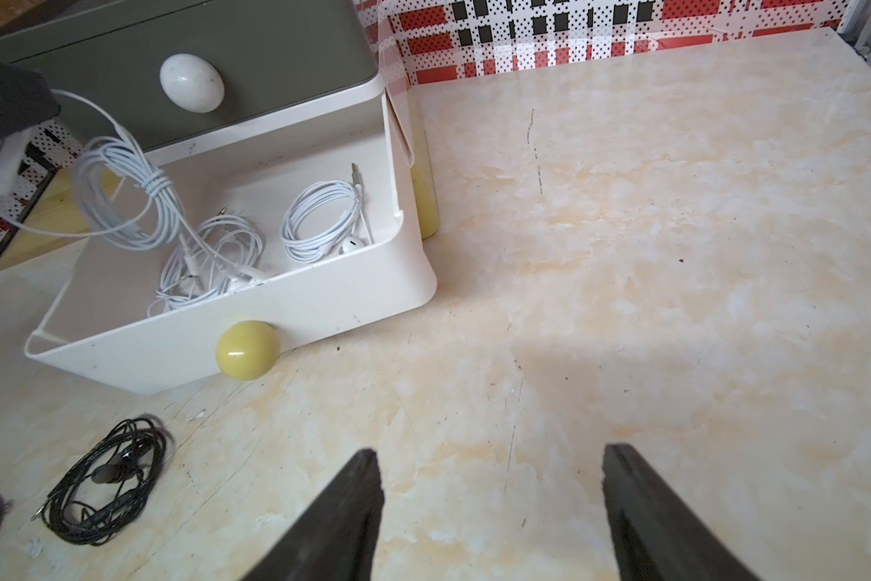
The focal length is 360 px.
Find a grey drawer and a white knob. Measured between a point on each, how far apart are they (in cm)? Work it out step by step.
Grey drawer: at (282, 35), depth ≈ 21.4 cm
White knob: at (191, 82), depth ≈ 20.2 cm
Gap in the image plane ≈ 5.4 cm
Depth gap = 21.4 - 20.2 = 1.2 cm
Straight-line distance = sqrt(gap in the image plane^2 + depth gap^2) = sqrt(5.4^2 + 1.2^2) = 5.5 cm
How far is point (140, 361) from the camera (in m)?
0.197
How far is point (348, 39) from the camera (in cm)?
22.4
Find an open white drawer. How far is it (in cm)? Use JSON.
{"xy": [136, 354], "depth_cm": 19.2}
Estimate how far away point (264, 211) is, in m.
0.294
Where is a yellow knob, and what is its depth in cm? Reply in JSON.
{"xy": [247, 350], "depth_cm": 18.3}
